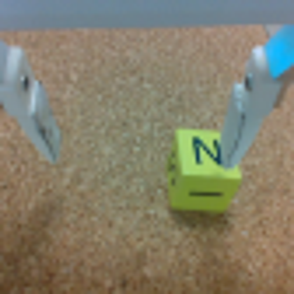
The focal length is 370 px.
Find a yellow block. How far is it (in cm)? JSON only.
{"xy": [197, 176], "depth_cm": 19.6}
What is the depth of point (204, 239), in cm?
20.9
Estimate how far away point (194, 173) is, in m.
0.195
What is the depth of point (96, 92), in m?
0.271
